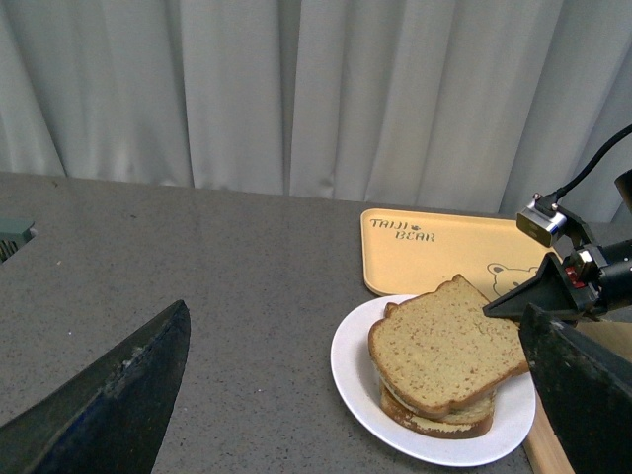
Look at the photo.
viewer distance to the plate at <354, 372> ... 39.1 centimetres
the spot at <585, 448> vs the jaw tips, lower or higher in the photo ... lower
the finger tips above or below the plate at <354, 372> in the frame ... above
